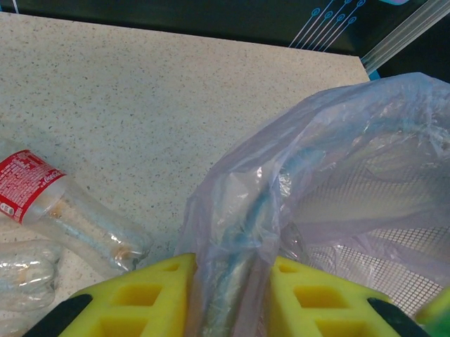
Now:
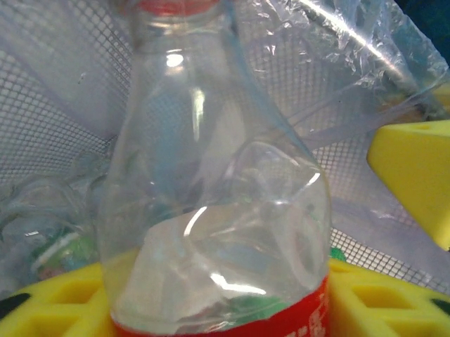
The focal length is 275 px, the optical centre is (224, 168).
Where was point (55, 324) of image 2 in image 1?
on the gripper
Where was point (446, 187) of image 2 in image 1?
out of view
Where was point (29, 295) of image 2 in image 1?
on the gripper
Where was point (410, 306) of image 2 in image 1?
on the gripper
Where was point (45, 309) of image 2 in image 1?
on the gripper
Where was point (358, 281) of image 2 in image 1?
on the gripper
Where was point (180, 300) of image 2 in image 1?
out of view
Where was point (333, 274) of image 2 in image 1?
on the gripper
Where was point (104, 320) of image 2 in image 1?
on the gripper
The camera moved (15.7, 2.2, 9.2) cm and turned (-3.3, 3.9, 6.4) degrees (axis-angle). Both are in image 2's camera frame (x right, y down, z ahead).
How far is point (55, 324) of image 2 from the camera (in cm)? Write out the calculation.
Match in image 1: it moves with the camera, so can't triangulate
Depth ≈ 5.8 cm
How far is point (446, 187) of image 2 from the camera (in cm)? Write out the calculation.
Match in image 1: out of view, so can't triangulate
Depth ≈ 7.5 cm
